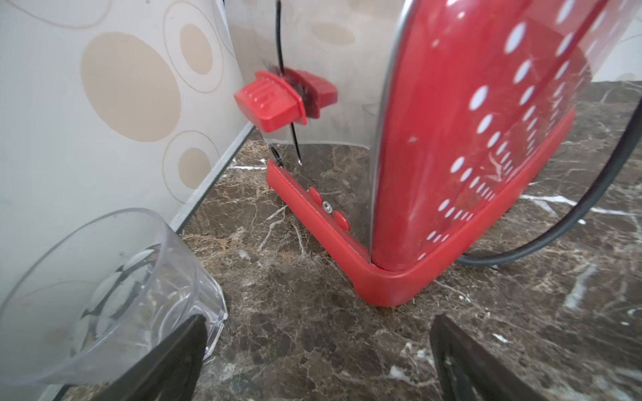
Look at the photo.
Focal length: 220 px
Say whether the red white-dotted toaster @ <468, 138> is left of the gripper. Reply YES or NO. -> NO
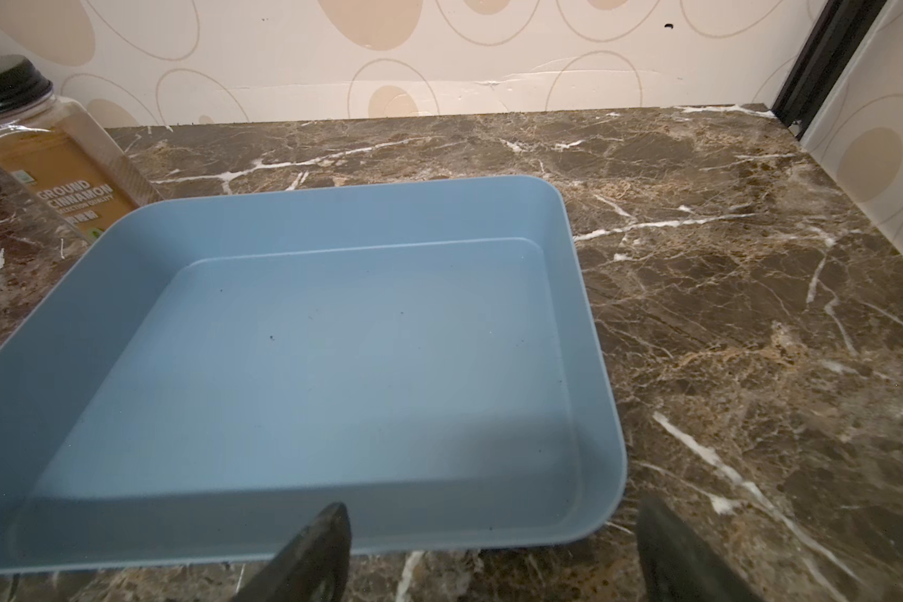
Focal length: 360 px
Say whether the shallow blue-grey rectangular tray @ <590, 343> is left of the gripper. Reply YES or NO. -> NO
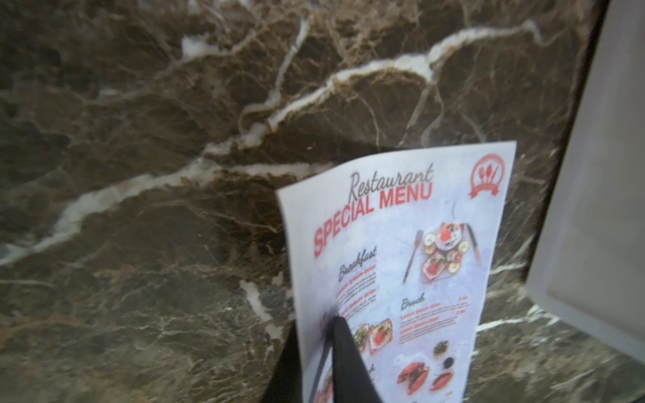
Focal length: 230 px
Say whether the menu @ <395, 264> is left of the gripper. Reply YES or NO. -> NO
